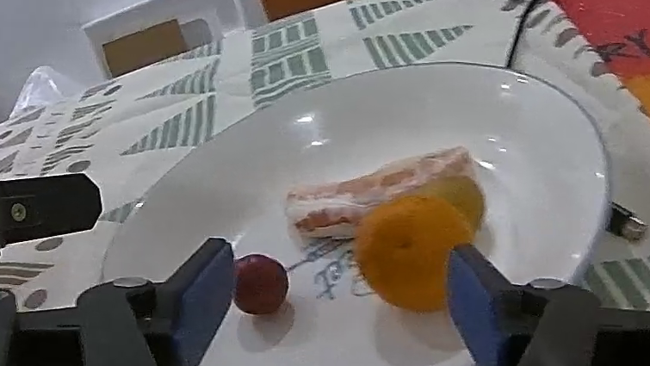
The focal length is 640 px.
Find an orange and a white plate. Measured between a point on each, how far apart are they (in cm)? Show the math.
Orange: pixel (406, 240), depth ≈ 21.5 cm
White plate: pixel (340, 357), depth ≈ 21.7 cm
Offset in the image plane ≈ 5.0 cm
Depth offset = 21.7 − 21.5 = 0.2 cm
Distance = √(offset in the image plane² + depth offset²) = √(5.0² + 0.2²) = 5.0 cm
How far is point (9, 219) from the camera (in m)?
0.147
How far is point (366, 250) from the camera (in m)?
0.223
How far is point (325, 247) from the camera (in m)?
0.275
